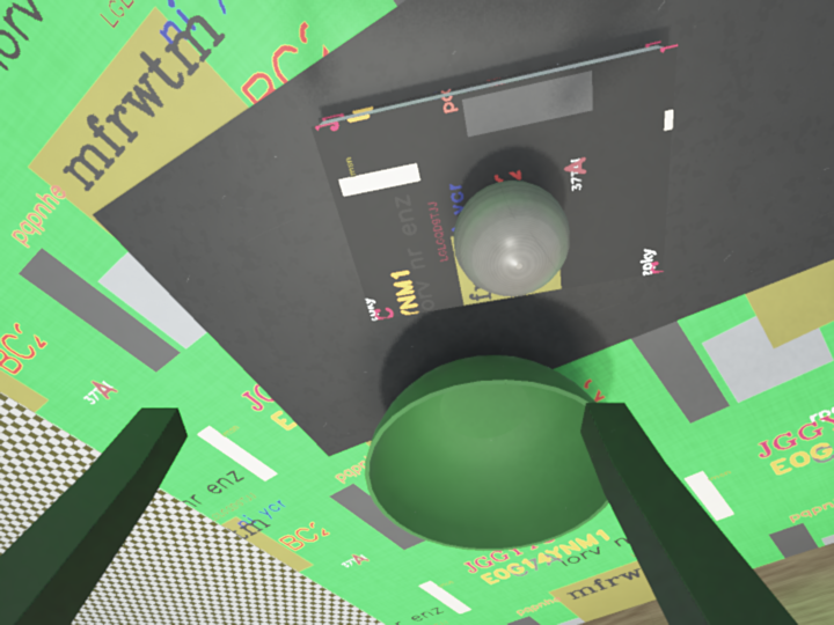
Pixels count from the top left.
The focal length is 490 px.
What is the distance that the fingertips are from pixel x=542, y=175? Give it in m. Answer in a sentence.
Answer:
I'd put it at 0.177 m.
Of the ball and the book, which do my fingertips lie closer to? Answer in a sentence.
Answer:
I'd say the ball.
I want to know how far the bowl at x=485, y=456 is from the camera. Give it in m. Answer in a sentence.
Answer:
I'd say 0.390 m.
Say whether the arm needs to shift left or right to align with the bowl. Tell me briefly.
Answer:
Right, no doubt.
